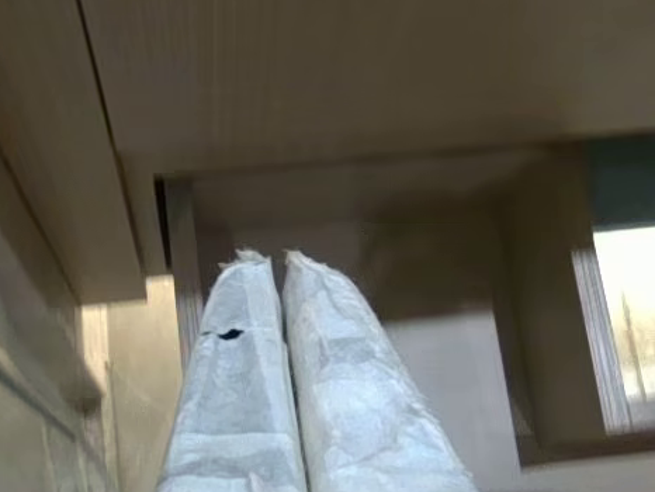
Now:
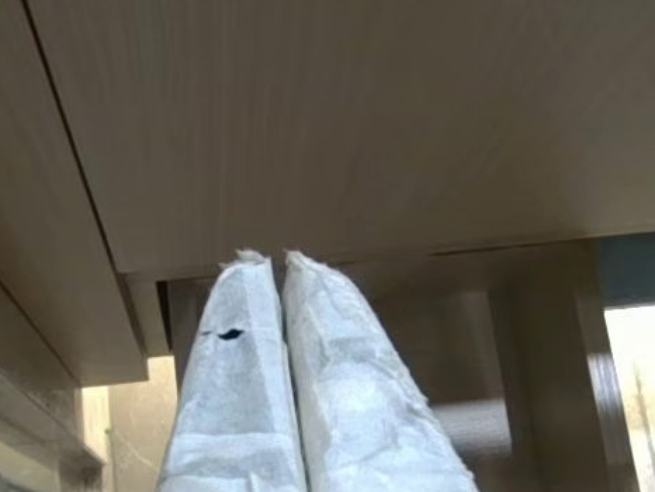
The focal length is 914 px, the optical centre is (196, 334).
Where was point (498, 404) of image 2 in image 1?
[487, 316]
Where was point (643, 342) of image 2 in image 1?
[629, 264]
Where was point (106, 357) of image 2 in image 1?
[106, 268]
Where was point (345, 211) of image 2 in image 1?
[333, 83]
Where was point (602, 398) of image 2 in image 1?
[584, 297]
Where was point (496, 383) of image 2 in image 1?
[486, 294]
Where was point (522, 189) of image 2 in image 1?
[501, 62]
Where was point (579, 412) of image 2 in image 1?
[563, 314]
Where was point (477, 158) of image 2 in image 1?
[456, 18]
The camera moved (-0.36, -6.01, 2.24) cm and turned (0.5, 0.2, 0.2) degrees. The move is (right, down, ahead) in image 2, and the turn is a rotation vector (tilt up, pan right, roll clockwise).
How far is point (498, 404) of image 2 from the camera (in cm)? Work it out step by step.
In image 1: (487, 316)
Lens distortion: small
With the camera's turn undone = (487, 316) rotated by (-0.5, -0.2, -0.2) degrees = (483, 323)
Disparity in y = 323 − 404 = -81 px
Pixels from centre = 323 − 334 = -11 px
Depth = (focal length × move down − pixels from centre × move ahead) / disparity = (914 × (-6.01) − (-11) × 2.24) / (-81) = (-5493.14 − (-24.64)) / (-81) = -5468.5 / (-81) = 67.5 cm
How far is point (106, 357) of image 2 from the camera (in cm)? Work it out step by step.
In image 1: (106, 268)
Lens distortion: small
With the camera's turn undone = (106, 268) rotated by (-0.5, -0.2, -0.2) degrees = (103, 276)
Disparity in y = 276 − 357 = -81 px
Pixels from centre = 276 − 334 = -58 px
Depth = (focal length × move down − pixels from centre × move ahead) / disparity = (914 × (-6.01) − (-58) × 2.24) / (-81) = (-5493.14 − (-129.92)) / (-81) = -5363.22 / (-81) = 66.2 cm
